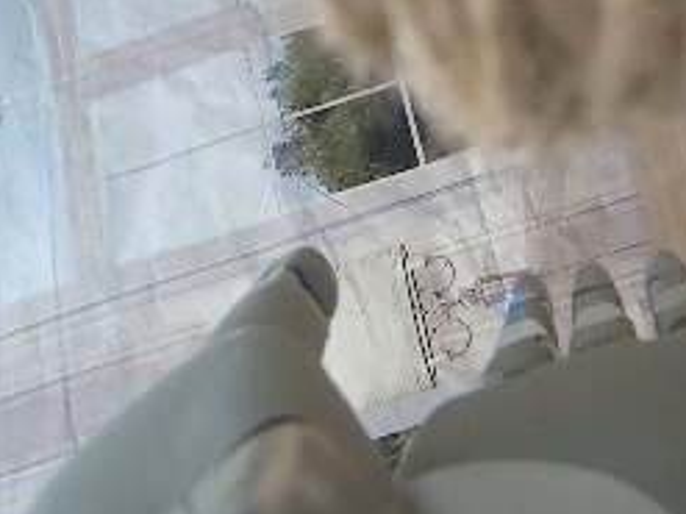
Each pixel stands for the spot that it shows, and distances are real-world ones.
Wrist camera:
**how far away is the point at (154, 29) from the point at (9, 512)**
The Euclidean distance from the point at (9, 512) to the point at (154, 29) measures 40.4 centimeters.

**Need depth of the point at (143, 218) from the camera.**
The point at (143, 218) appears at a camera distance of 59.6 centimeters.

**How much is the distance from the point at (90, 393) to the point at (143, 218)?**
The point at (90, 393) and the point at (143, 218) sit about 14.2 centimeters from each other.

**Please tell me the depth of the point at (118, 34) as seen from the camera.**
The point at (118, 34) lies at roughly 62.7 centimeters from the camera.

